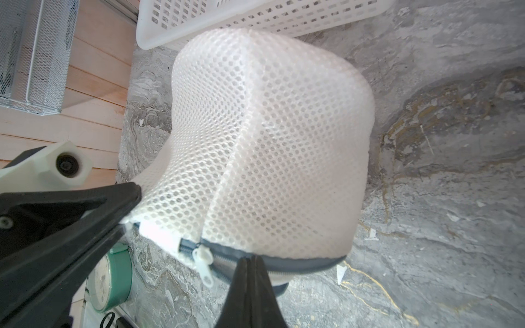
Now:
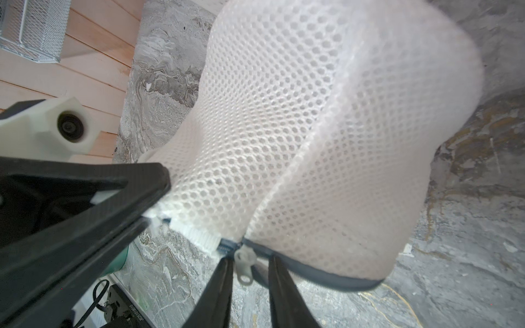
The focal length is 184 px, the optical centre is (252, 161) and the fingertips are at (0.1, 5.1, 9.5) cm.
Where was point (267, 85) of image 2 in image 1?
[211, 109]
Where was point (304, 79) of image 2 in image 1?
[230, 100]
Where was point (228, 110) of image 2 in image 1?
[189, 133]
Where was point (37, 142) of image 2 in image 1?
[40, 180]
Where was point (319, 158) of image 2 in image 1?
[249, 155]
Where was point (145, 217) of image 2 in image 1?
[121, 224]
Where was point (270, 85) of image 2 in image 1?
[213, 109]
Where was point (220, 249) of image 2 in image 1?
[183, 250]
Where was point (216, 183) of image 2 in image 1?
[173, 190]
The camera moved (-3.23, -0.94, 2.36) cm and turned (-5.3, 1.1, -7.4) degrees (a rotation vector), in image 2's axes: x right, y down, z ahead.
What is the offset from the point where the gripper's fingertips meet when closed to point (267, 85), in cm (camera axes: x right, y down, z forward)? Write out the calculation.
Same point in image 1: (211, 109)
Lens distortion: small
Without the rotation = (211, 109) rotated by (5.3, -1.1, 7.4) degrees = (214, 85)
Disparity in x = 214 - 267 = -53 px
Pixels from centre = 214 - 252 = -38 px
Depth = (focal length * move right - pixels from centre * move ahead) / disparity = (184 * (-3.23) - (-38) * 2.36) / (-53) = (-594.32 - (-89.68)) / (-53) = -504.64 / (-53) = 9.5 cm
Right of the camera ~ 0.8 cm
Down from the camera ~ -3.7 cm
Offset = (right, down, depth) - fingertips = (0.8, -3.7, 9.5) - (0.1, 5.1, 9.5) = (0.7, -8.8, 0.0) cm
If I closed now, would that point be between the fingertips? no
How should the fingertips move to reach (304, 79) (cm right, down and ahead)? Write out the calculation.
Same point in image 1: (230, 100)
Lens distortion: small
Without the rotation = (230, 100) rotated by (5.3, -1.1, 7.4) degrees = (235, 78)
Disparity in x = 235 - 304 = -69 px
Pixels from centre = 235 - 252 = -17 px
Depth = (focal length * move right - pixels from centre * move ahead) / disparity = (184 * (-3.23) - (-17) * 2.36) / (-69) = (-594.32 - (-40.12)) / (-69) = -554.2 / (-69) = 8.0 cm
Right of the camera ~ 2.3 cm
Down from the camera ~ -3.3 cm
Offset = (right, down, depth) - fingertips = (2.3, -3.3, 8.0) - (0.1, 5.1, 9.5) = (2.2, -8.4, -1.5) cm
If I closed now, would that point be between the fingertips? no
